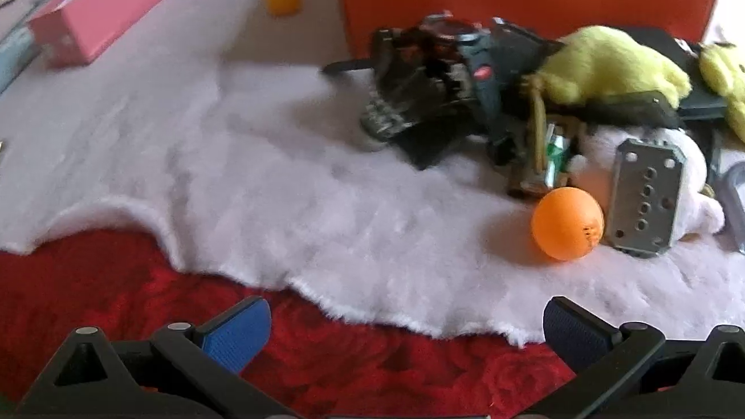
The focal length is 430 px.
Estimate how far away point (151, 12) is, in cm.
50.6
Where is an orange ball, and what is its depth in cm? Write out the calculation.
Pixel: (569, 220)
Edges: (541, 249), (593, 198)
Span in pixels = √((593 − 541)² + (249 − 198)²) = 73 px
Actual span ≈ 4.1 cm
Distance = focal length × actual span ÷ span in pixels = 430 × 4.1 ÷ 73 = 24.2 cm
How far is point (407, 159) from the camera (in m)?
0.296
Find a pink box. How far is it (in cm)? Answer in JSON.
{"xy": [74, 27], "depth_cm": 40.4}
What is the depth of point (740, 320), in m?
0.199
